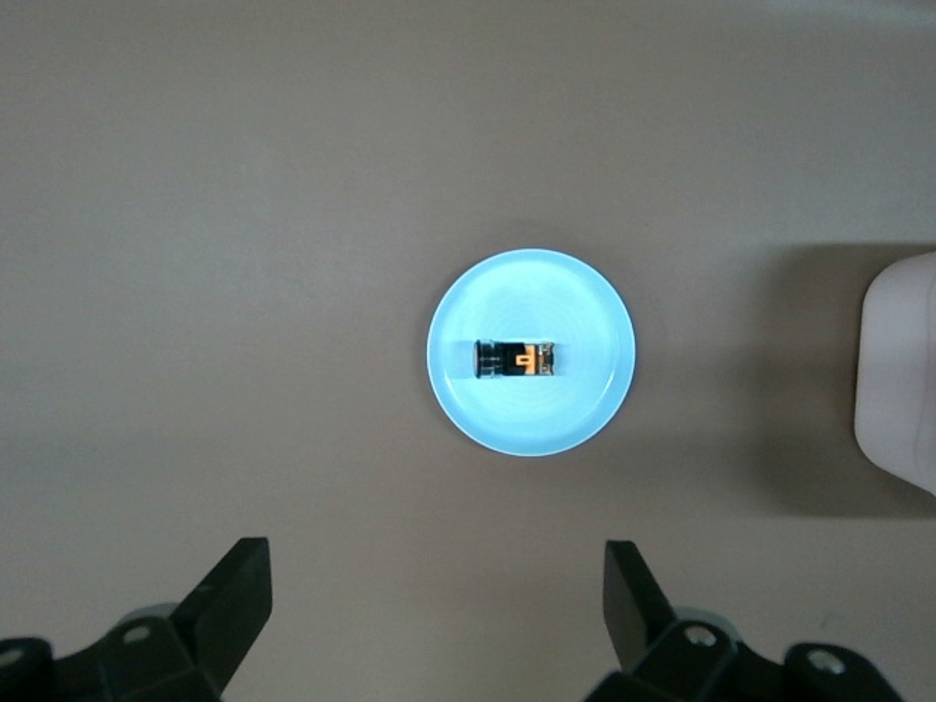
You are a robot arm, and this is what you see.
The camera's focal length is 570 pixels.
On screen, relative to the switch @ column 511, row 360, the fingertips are lower.
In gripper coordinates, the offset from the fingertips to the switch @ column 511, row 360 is 42 mm right, 31 mm up and 323 mm forward.
